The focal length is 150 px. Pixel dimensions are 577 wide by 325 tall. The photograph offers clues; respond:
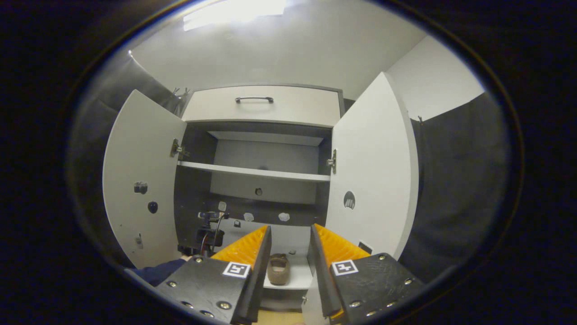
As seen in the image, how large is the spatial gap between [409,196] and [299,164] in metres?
0.561

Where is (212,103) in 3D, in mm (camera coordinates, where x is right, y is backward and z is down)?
(-250, -377, -229)

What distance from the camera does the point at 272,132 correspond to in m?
0.449

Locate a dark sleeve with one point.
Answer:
(157, 271)

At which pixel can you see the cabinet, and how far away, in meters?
(266, 153), 0.660 meters

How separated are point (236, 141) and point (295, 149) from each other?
11.31 inches

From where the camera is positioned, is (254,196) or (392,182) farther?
(254,196)

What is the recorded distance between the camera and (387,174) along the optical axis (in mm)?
144

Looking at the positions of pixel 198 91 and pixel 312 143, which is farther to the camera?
pixel 312 143

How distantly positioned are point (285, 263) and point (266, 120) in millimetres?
655

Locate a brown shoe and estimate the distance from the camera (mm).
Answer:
[278, 268], 493 mm

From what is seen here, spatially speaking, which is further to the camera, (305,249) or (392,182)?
(305,249)

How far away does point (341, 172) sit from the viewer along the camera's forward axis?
0.297 metres

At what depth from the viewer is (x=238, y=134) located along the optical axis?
536 mm

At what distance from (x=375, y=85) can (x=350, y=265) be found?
246 mm

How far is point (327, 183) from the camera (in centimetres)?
42.2

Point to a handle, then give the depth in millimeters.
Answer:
(254, 99), 385 millimeters

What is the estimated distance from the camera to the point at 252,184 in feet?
2.101

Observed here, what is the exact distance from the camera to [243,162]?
0.650 m

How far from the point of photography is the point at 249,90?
39.1 centimetres

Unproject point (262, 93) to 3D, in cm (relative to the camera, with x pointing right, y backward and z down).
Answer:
(-8.5, -39.0, -25.2)
